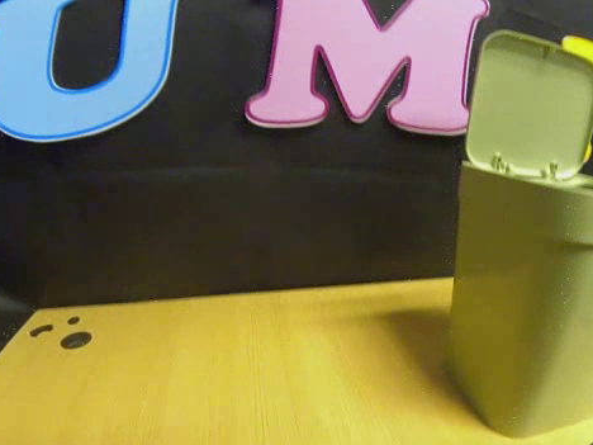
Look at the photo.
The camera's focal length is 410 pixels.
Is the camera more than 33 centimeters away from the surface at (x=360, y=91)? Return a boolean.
true
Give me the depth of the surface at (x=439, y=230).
67.1 centimeters
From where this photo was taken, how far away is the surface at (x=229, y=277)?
66.7 centimeters
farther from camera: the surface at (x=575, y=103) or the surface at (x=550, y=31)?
the surface at (x=550, y=31)
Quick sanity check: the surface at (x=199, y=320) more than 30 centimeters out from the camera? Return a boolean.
true
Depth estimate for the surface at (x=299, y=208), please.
63.4 centimeters
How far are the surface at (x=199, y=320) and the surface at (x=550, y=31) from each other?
84.8 centimeters
